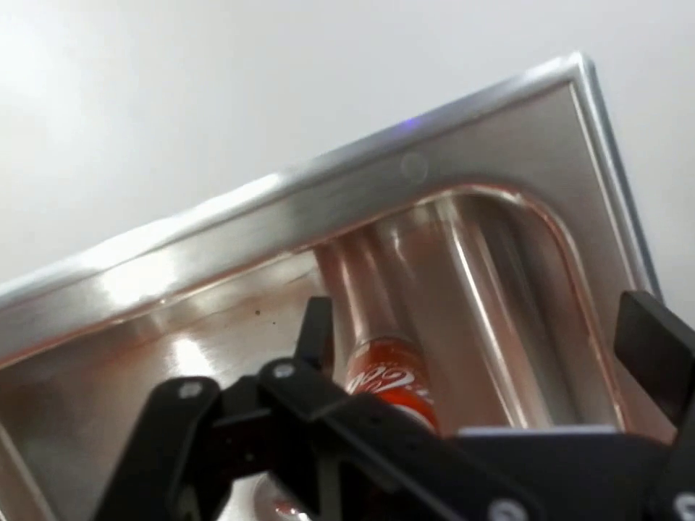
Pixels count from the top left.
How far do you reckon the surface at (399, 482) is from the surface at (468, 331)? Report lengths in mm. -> 280
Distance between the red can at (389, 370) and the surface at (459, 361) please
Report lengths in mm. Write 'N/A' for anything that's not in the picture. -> 66
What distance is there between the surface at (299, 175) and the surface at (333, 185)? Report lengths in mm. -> 16
